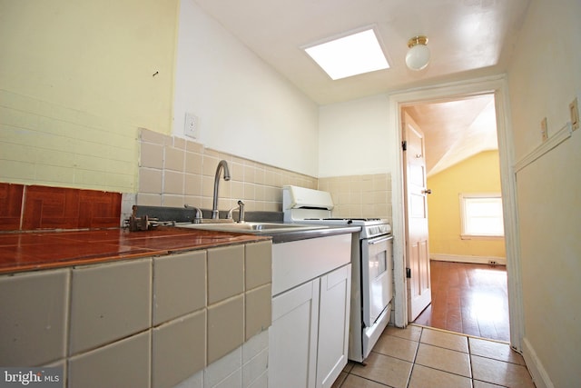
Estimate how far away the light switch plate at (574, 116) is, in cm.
97.7
